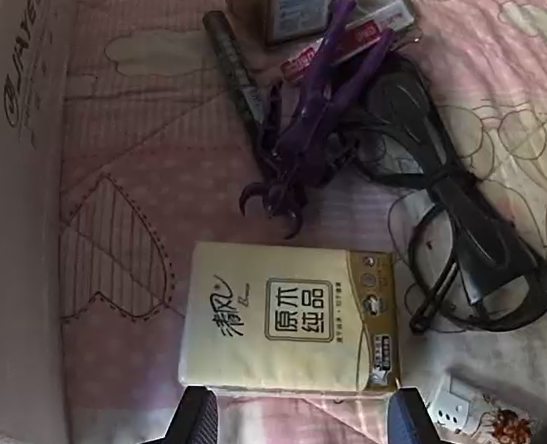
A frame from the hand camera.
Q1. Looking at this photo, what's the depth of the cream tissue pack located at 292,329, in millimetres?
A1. Depth: 163 mm.

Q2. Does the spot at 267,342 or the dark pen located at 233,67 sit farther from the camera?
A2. The dark pen located at 233,67 is the more distant one.

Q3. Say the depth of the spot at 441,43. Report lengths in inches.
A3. Approximately 11.2 in.

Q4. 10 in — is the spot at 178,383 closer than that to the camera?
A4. yes

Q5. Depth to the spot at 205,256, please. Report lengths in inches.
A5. 6.9 in or so.

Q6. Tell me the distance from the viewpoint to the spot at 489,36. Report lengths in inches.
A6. Depth: 11.6 in.

